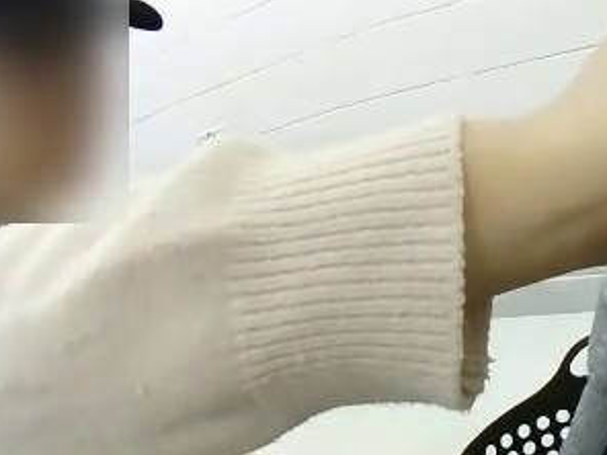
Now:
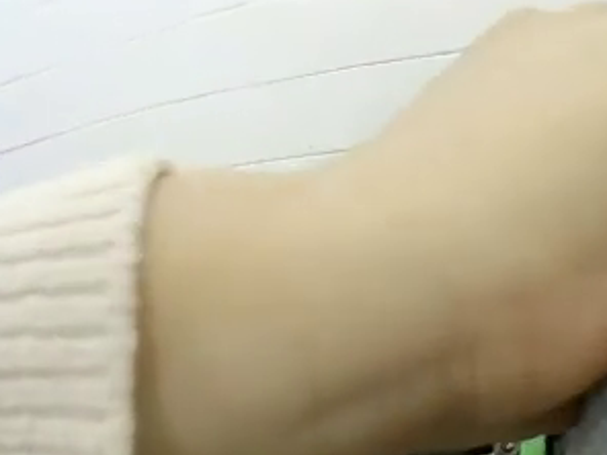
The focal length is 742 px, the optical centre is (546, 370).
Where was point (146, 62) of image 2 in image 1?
[361, 59]
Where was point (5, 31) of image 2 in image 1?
[217, 37]
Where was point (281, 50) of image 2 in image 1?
[490, 42]
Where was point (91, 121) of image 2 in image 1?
[312, 115]
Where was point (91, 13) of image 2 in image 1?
[301, 16]
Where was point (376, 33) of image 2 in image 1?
[578, 23]
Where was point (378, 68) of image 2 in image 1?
[583, 55]
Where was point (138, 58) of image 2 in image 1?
[353, 56]
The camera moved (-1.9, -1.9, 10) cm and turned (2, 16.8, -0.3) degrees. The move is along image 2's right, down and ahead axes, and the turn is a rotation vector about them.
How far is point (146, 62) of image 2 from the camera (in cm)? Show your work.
Match in image 1: (361, 59)
Lens distortion: too large to triangulate
Depth ≈ 152.2 cm
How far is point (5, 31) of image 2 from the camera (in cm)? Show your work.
Match in image 1: (217, 37)
Lens distortion: too large to triangulate
Depth ≈ 146.9 cm
